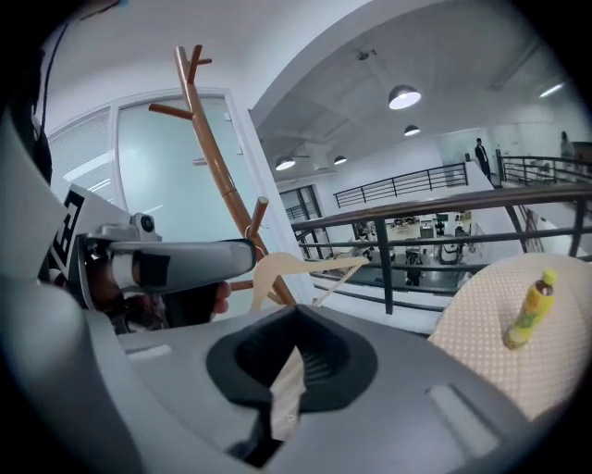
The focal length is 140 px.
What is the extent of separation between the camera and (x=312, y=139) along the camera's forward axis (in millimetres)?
4523

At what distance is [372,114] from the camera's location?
144.76 inches

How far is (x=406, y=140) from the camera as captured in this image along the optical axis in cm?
429.8

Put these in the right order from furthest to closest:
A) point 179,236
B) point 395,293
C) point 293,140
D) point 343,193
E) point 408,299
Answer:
1. point 343,193
2. point 293,140
3. point 395,293
4. point 408,299
5. point 179,236

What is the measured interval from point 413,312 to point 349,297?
64.7 cm

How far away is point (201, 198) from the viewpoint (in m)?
0.843

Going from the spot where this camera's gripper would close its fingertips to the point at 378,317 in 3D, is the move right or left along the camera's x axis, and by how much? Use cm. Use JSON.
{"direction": "right", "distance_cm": 72.7}

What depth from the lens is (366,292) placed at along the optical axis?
129.9cm

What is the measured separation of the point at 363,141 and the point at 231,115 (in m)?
6.260

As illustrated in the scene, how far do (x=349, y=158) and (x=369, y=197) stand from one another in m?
2.162

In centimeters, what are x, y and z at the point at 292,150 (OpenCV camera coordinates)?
(-15.1, -308.2, 462.2)

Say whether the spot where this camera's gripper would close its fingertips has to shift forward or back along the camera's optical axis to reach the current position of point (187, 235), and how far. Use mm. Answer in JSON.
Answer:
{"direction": "forward", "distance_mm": 671}

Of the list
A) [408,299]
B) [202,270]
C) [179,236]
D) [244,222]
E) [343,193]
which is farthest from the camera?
[343,193]

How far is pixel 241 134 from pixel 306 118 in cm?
380.5

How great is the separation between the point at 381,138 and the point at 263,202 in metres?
6.923

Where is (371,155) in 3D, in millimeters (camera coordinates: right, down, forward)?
(3423, -3691, 5472)

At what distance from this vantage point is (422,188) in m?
4.723

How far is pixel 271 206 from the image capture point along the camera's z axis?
3.777 ft

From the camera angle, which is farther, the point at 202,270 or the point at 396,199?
the point at 396,199

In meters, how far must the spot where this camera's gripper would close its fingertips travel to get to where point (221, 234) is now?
0.984

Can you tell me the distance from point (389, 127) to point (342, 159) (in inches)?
93.10

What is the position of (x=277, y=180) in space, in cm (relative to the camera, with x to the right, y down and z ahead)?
(-76.5, -223.0, 539.4)

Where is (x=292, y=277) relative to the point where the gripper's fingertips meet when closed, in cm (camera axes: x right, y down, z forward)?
(-3.3, 34.8, 119.6)

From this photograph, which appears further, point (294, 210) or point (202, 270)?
point (294, 210)

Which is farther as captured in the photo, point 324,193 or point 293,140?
point 324,193

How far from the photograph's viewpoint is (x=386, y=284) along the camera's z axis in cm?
90.6

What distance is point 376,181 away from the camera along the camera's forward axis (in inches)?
230.19
